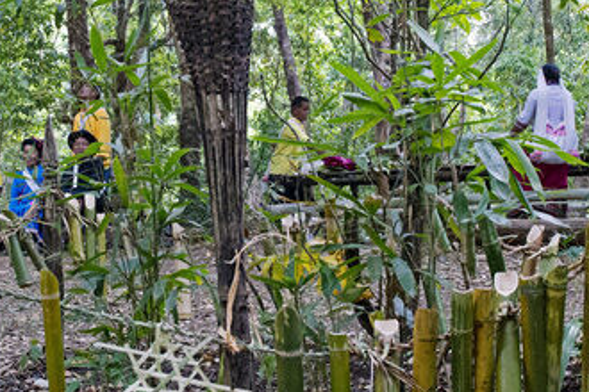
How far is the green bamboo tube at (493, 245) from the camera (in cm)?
362.9
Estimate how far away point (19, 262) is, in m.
4.895
